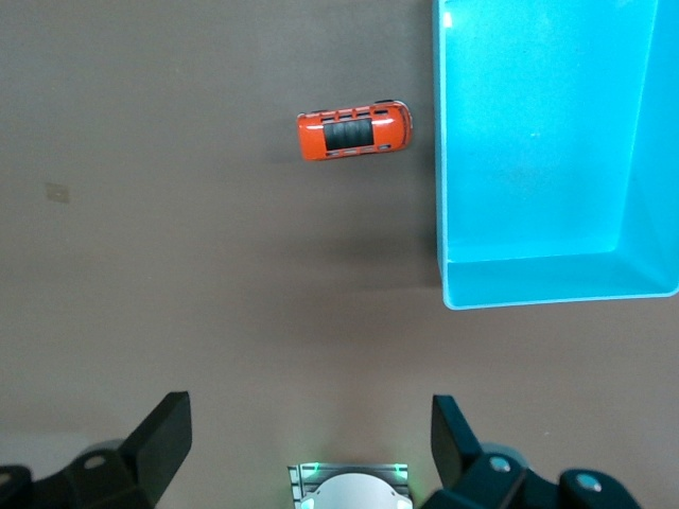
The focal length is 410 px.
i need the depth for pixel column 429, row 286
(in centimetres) Looks like 54.2 centimetres.
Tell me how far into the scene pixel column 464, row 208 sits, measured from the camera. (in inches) Approximately 19.7 inches.
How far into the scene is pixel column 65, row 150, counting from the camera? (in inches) It's 19.7 inches away.
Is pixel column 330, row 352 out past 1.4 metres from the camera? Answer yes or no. no
